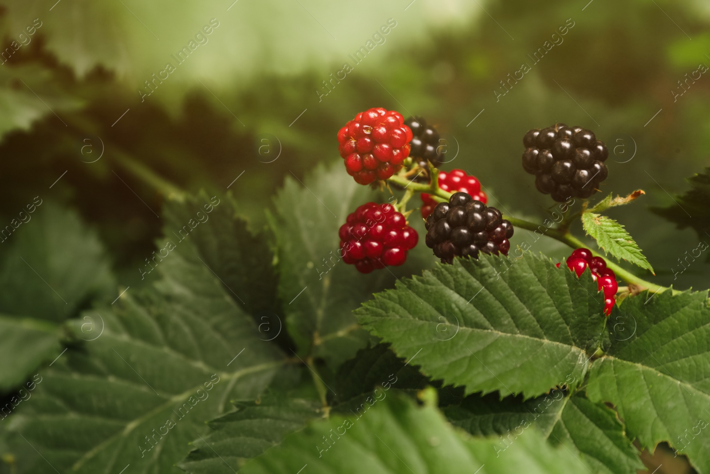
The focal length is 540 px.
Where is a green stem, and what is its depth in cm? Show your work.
Location: (536, 227)
Edge pixels: (391, 177), (668, 288)
Apparent size = sqrt((668 - 391)^2 + (288 - 177)^2) = 298 px
Actual size: about 7.1 cm
Distance = focal length * actual size / apparent size = 540 * 7.1 / 298 = 12.9 cm
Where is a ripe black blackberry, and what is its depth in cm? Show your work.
Location: (467, 229)
Edge pixels: (424, 225), (513, 231)
Apparent size = sqrt((513 - 424)^2 + (231 - 225)^2) = 89 px
Actual size: about 1.9 cm
Distance = focal length * actual size / apparent size = 540 * 1.9 / 89 = 11.5 cm
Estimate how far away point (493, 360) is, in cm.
11.8
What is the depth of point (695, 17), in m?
0.177
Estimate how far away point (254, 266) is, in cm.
16.4
